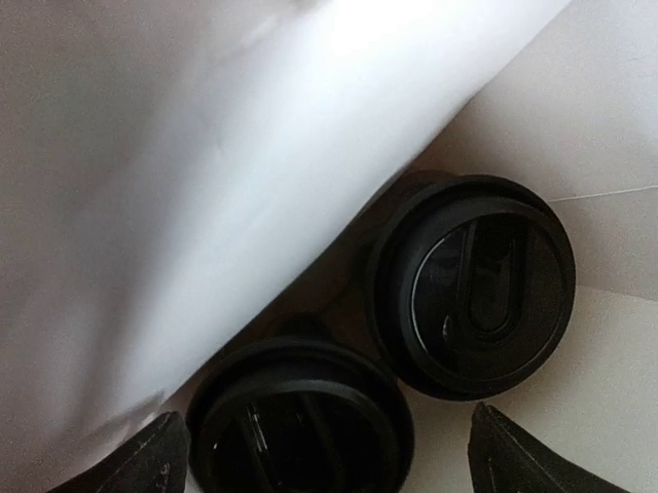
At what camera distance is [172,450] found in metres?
0.08

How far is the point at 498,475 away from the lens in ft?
0.24

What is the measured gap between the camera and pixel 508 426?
0.07 meters

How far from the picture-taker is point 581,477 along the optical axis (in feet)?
0.16
